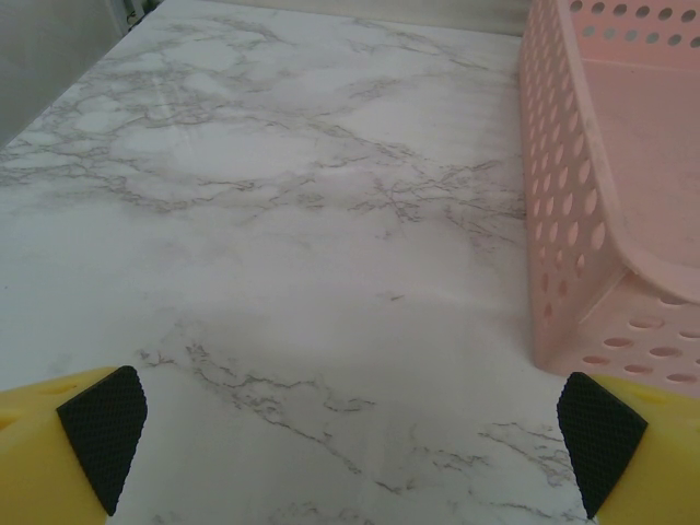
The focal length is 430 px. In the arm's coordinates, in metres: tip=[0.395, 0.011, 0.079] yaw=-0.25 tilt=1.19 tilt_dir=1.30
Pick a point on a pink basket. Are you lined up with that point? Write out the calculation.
Pink basket: pixel (570, 219)
Going straight down, the gripper lands at: (345, 470)
Offset right in the image ≈ 0.076 m
Offset up in the image ≈ 0.070 m
Image right, in the arm's axes = (cos(yaw), sin(yaw)) = (cos(-0.25), sin(-0.25)) = (0.969, -0.247)
Image up, in the arm's axes = (-sin(yaw), cos(yaw)) = (0.247, 0.969)
Move = offset right · image right + offset up · image up = 0.076 · (0.969, -0.247) + 0.070 · (0.247, 0.969) = (0.091, 0.049) m
New position = tip + move = (0.395, 0.011) + (0.091, 0.049) = (0.486, 0.060) m
Distance to move = √(0.091² + 0.049²) = 0.103 m
Lined up (within 0.02 m)? 0.103 ≥ 0.02, so no
